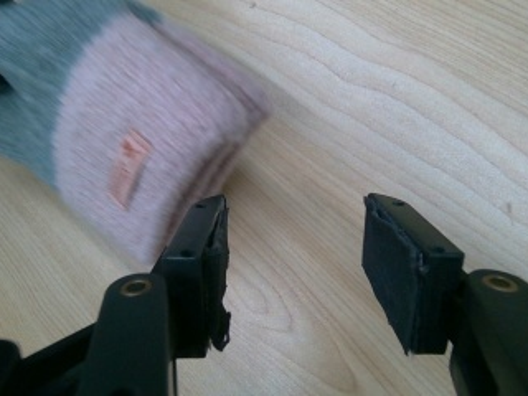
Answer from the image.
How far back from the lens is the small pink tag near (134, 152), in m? approx. 0.140 metres
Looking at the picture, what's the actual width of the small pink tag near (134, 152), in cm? approx. 1.1 centimetres
